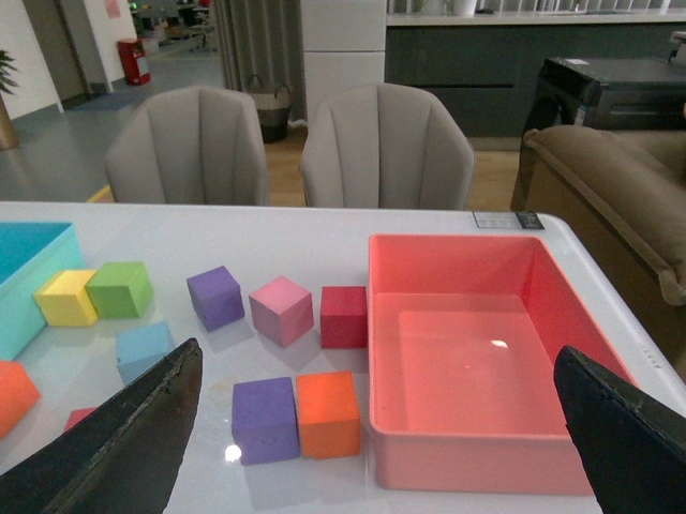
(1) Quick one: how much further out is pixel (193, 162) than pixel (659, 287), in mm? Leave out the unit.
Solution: 273
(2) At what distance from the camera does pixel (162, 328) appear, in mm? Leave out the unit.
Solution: 516
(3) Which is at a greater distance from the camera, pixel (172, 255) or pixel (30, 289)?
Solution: pixel (172, 255)
